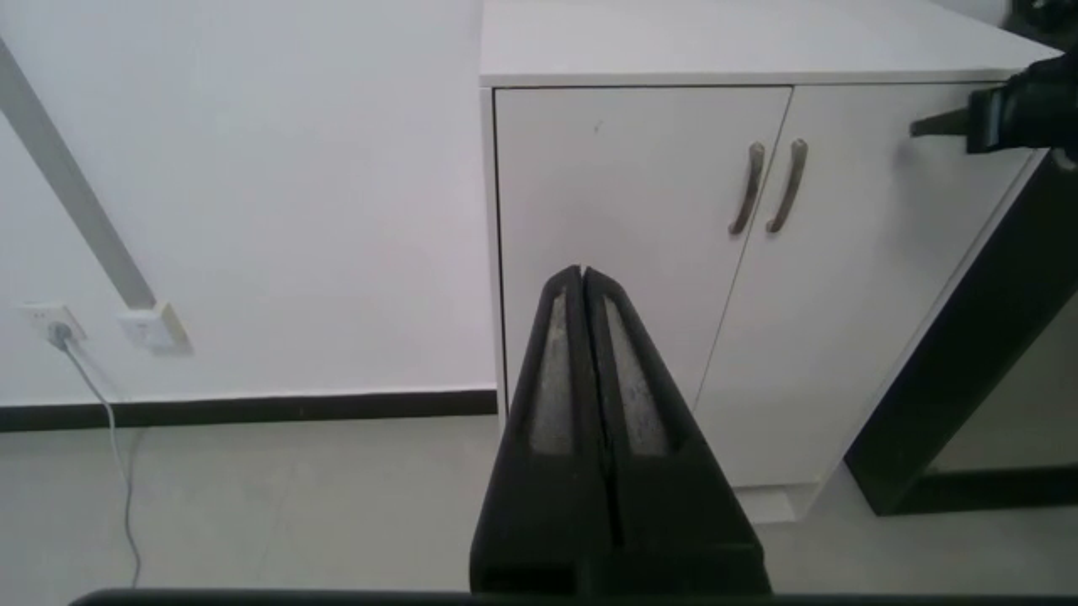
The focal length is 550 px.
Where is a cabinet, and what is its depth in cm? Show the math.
Position in the image: (640, 236)
Endpoints: (492, 260), (971, 260)
Apparent size = 971 - 492 = 479 px
Physical size ≈ 42.4 cm
Depth = focal length * physical size / apparent size = 550 * 42.4 / 479 = 48.7 cm
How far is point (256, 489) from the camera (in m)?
0.85
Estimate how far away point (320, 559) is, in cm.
77.7
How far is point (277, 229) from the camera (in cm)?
69.2
